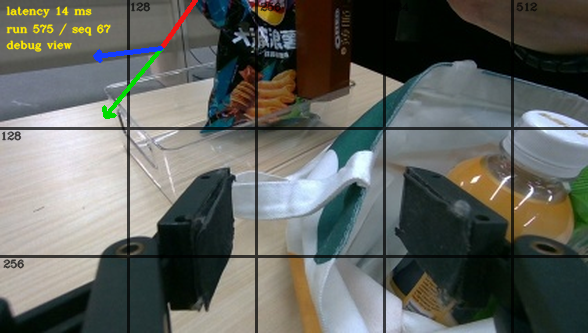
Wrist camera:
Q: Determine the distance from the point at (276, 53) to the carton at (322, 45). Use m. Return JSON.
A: {"value_m": 0.053}
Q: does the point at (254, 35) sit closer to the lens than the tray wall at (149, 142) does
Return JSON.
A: {"value": false}
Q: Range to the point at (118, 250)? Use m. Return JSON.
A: {"value_m": 0.062}
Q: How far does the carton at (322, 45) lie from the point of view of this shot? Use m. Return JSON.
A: {"value_m": 0.330}
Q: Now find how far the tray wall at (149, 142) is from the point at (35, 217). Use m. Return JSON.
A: {"value_m": 0.130}
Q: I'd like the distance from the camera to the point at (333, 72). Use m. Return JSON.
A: {"value_m": 0.346}
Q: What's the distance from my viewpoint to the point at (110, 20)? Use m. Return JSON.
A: {"value_m": 1.334}
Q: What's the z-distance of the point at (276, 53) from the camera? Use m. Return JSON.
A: {"value_m": 0.342}
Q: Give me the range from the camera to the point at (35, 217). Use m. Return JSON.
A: {"value_m": 0.275}
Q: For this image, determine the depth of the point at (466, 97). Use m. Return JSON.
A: {"value_m": 0.279}
